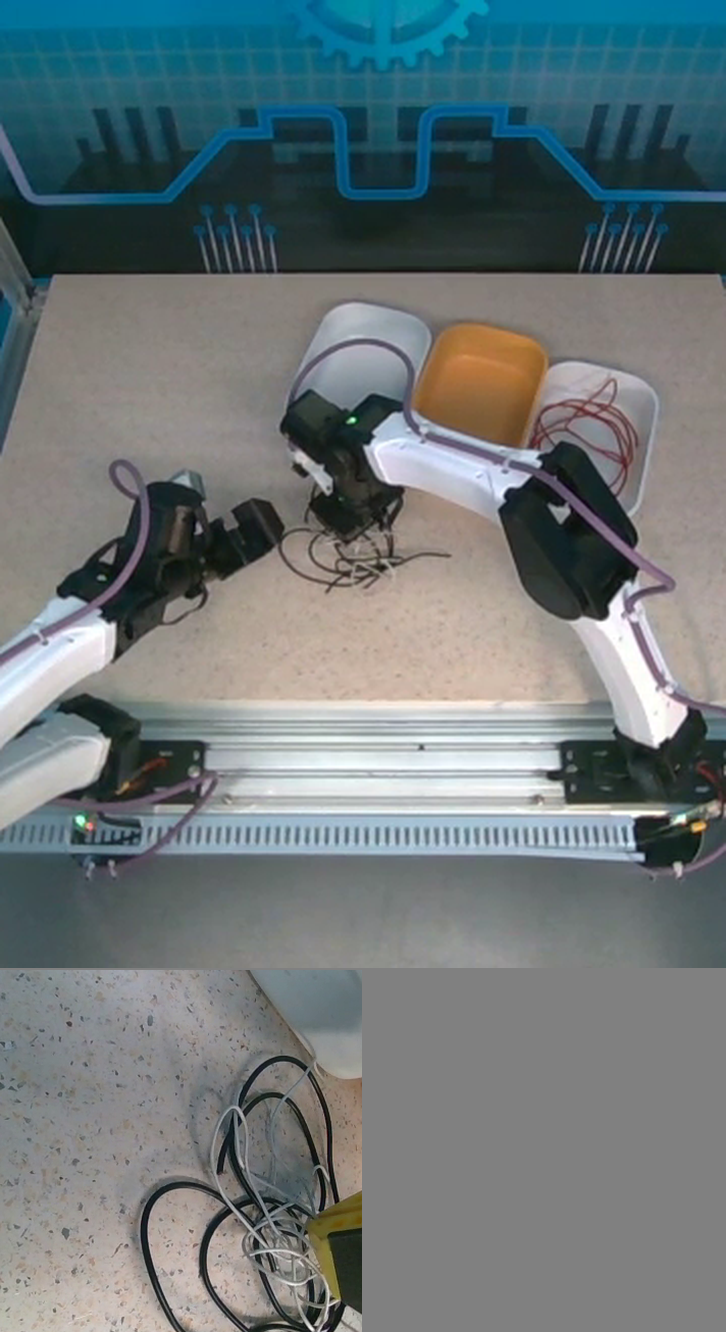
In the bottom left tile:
Input: Which is nearest the camera out of the spot at (164, 1271) and the spot at (34, 1012)?
Output: the spot at (34, 1012)
Input: At what distance from the camera does the spot at (196, 1234) appear? (in mm)
Output: 195 mm
Input: Distance of the spot at (217, 979) from the lens? (in mm)
Output: 220 mm
Input: what's the real distance the spot at (164, 1271) to the spot at (34, 1012)
(in mm)
Output: 124 mm
Input: The spot at (161, 1049) — depth? (in mm)
Output: 193 mm
Input: For this image, determine the depth of the spot at (31, 1087). (in mm)
Output: 153 mm
Input: Say the depth of the spot at (360, 1125). (in mm)
Output: 297 mm
